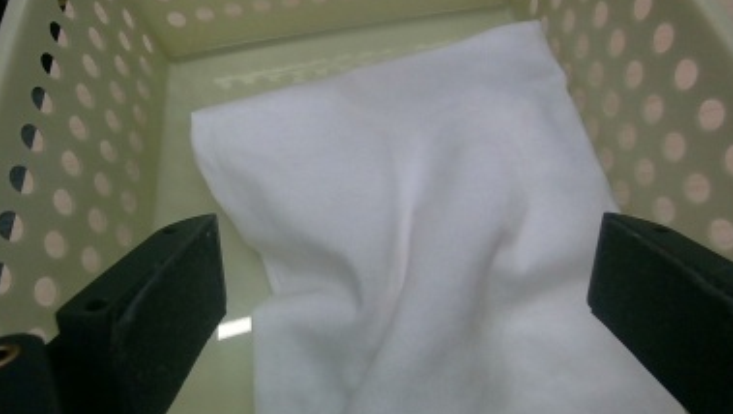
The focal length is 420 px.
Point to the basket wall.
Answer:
[78,147]

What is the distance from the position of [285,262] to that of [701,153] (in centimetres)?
13.9

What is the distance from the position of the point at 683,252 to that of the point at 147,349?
0.301ft

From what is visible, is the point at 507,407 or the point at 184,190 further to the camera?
the point at 184,190

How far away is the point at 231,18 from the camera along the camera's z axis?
219 mm

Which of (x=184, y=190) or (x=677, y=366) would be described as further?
(x=184, y=190)

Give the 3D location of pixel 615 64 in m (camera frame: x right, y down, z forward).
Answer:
(0.091, -0.052, 0.153)

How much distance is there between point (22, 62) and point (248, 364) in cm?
12.7

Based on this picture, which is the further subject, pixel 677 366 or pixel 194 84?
pixel 194 84

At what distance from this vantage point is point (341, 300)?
141 millimetres

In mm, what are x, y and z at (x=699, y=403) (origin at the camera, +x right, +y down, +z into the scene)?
(54, 32, 68)

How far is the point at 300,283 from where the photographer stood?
0.155 metres

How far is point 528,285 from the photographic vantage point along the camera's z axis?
147 mm

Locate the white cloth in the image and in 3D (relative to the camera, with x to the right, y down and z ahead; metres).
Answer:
(409, 225), at (0.015, 0.007, 0.152)

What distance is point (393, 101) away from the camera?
187mm

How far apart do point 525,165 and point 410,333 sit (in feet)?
0.273

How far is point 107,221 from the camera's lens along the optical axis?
0.156 metres

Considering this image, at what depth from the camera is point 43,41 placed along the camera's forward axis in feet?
0.463

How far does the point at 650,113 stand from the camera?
139 mm
